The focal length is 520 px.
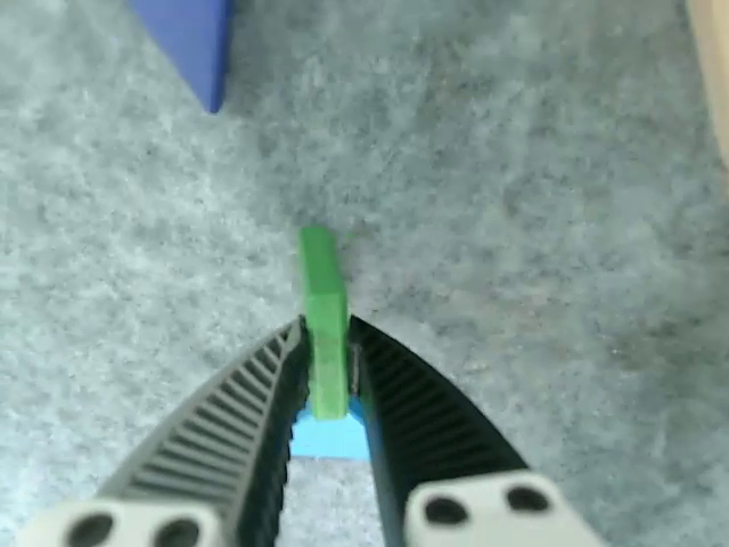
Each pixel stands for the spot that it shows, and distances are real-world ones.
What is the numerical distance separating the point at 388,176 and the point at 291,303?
46 millimetres

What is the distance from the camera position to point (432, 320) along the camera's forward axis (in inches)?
5.88

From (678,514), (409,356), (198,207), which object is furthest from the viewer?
(678,514)

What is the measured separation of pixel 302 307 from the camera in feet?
0.485

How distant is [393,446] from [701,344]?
119 mm

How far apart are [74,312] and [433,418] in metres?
0.112

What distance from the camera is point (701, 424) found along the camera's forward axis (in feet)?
0.562

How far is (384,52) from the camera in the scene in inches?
4.60

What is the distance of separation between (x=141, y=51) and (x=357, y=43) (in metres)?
0.049

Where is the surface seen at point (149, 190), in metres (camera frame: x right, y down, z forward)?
(-0.052, -0.019, 0.133)

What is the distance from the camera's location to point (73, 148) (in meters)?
0.130

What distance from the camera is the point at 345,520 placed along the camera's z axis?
0.188 metres

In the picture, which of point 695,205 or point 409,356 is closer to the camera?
point 409,356

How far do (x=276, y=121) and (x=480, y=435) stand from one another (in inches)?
3.27

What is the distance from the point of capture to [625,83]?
0.120 m

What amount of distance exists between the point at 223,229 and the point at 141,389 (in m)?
0.062

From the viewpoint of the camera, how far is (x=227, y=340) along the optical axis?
5.98 inches

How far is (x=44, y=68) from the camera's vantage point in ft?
0.402

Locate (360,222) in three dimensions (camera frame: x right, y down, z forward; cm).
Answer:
(0.2, -1.2, 13.6)

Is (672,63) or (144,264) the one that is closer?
(672,63)

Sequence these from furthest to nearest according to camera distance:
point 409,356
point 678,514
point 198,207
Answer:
point 678,514
point 198,207
point 409,356

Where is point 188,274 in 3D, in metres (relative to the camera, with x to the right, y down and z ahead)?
(-0.045, 0.002, 0.142)

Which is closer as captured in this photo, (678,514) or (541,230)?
(541,230)
